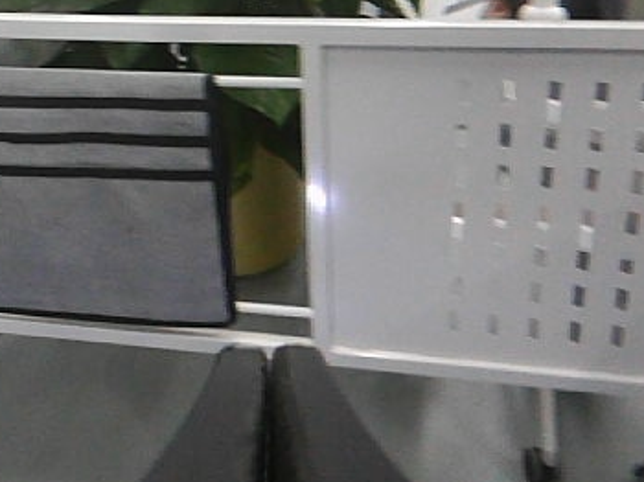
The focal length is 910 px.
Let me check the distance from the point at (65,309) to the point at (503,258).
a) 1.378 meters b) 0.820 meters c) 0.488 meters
c
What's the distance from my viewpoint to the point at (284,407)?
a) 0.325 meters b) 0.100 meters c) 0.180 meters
b
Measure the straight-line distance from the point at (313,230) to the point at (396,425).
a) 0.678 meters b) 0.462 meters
a
